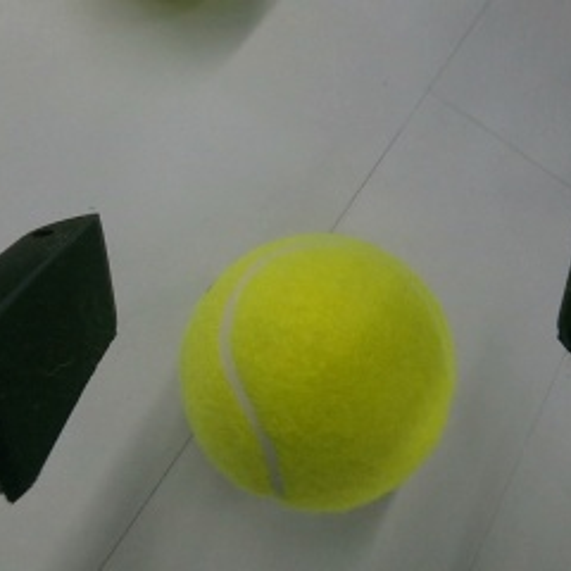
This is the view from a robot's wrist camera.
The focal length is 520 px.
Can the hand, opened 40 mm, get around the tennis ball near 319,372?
no
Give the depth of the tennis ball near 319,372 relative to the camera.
100 mm
